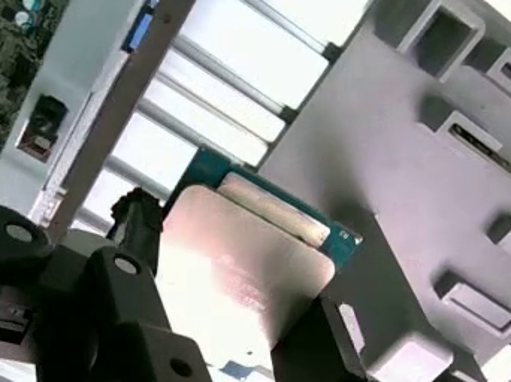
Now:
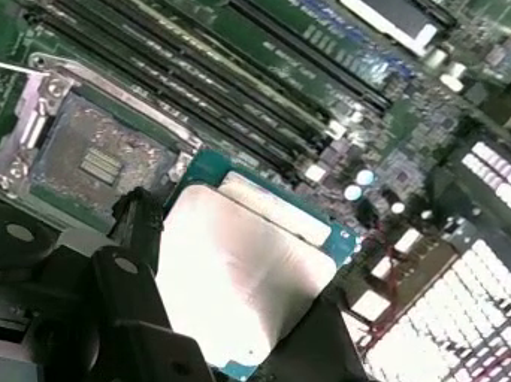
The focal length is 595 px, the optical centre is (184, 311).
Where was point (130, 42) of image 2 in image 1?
out of view
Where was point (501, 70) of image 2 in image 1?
out of view
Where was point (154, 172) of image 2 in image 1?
out of view
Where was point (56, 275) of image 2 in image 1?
on the gripper
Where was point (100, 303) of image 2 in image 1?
on the gripper
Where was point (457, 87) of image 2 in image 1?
out of view
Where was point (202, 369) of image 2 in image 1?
on the gripper
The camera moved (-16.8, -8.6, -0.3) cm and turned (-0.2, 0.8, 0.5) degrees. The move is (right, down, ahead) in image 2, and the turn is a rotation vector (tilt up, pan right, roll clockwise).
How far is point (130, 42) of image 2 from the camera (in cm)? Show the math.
Match in image 1: out of view, so can't triangulate
Estimated depth ~ 26.2 cm
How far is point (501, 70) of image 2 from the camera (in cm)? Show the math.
Match in image 1: out of view, so can't triangulate
Estimated depth ~ 26.7 cm
